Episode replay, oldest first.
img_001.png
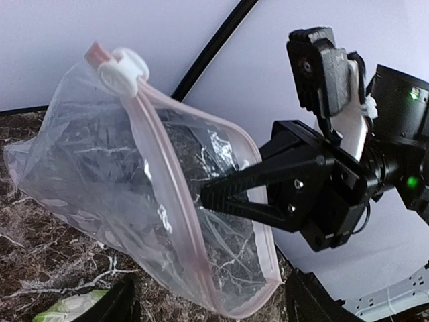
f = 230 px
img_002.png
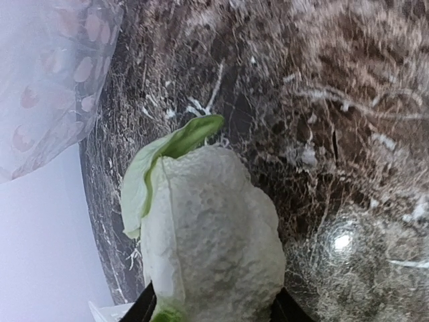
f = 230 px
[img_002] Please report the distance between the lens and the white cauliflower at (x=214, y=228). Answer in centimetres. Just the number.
7.7
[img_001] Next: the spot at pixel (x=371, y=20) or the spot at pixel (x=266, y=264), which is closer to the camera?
spot at pixel (x=266, y=264)
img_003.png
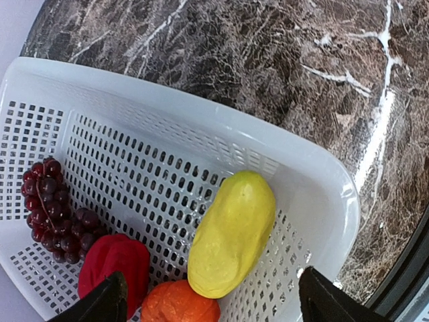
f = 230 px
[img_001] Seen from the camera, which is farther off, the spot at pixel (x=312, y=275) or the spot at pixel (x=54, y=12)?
spot at pixel (x=312, y=275)
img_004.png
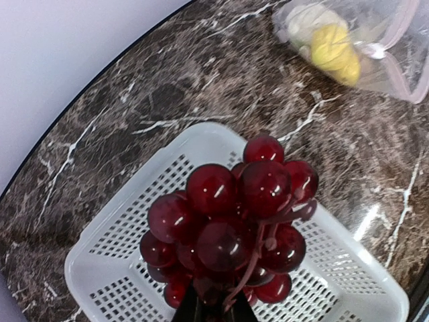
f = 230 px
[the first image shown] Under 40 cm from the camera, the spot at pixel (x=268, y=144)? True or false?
true
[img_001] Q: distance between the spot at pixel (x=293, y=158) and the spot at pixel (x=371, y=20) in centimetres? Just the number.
54.8
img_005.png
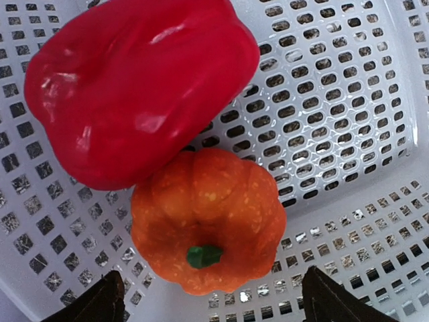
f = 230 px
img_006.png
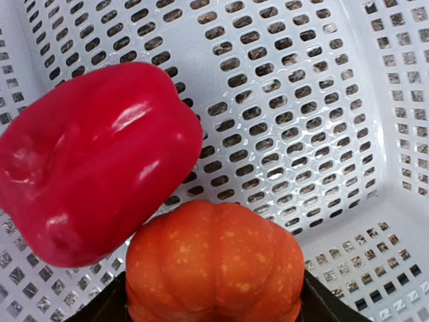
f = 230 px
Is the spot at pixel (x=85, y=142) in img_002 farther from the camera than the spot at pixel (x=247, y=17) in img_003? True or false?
true
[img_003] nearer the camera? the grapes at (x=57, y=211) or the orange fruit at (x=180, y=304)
orange fruit
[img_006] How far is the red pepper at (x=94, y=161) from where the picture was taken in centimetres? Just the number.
6.7
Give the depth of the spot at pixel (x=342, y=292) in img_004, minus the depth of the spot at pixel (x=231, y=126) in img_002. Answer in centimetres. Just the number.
7.6
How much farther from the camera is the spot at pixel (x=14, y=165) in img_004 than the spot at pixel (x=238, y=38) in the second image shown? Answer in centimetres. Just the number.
24.2
